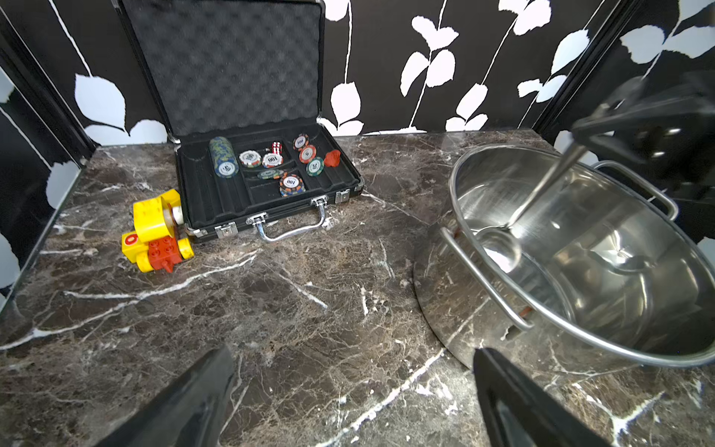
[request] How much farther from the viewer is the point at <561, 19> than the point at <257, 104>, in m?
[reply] About 0.104m.
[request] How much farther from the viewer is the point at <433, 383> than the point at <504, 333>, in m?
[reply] About 0.065m.
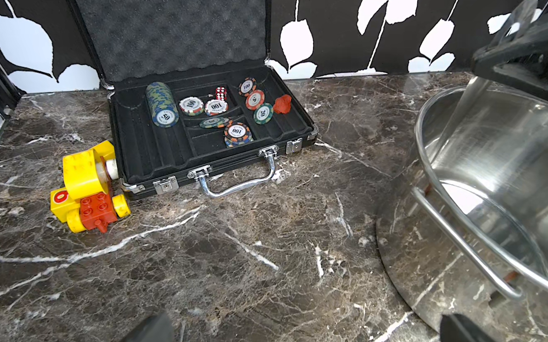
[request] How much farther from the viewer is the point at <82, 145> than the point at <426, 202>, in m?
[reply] About 0.231m.
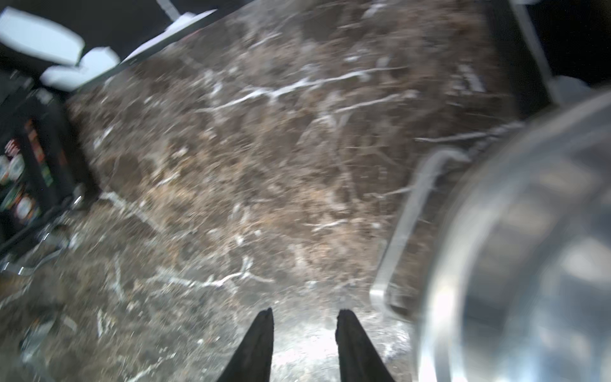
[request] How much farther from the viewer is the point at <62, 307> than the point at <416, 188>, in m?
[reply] About 0.107m.
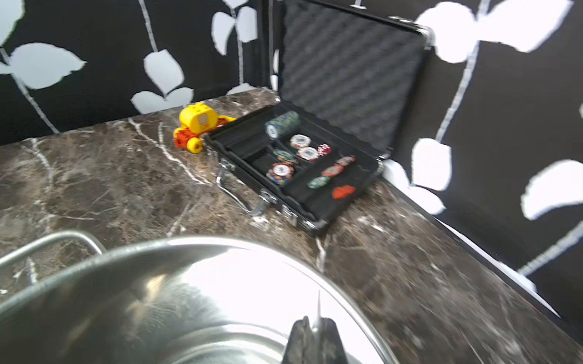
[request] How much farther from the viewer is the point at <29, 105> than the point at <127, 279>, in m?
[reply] About 0.356m.
